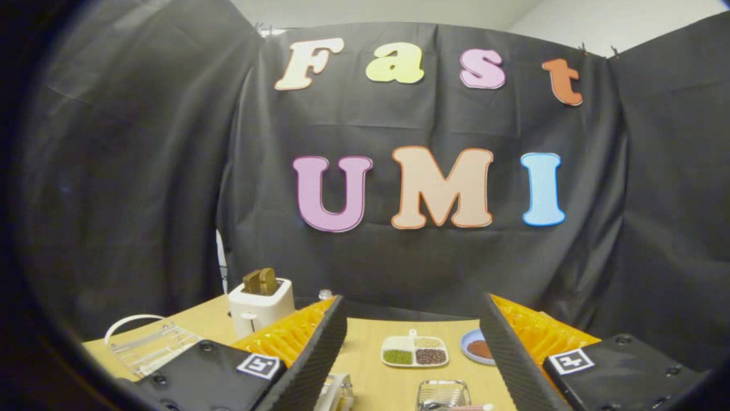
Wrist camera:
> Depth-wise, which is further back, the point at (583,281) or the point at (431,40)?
The point at (431,40)
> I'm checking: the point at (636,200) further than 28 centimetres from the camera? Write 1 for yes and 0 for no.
1
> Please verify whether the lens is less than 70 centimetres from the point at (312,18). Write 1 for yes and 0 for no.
0
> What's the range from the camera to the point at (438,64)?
93.0 centimetres
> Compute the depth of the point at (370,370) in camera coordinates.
50.2 centimetres
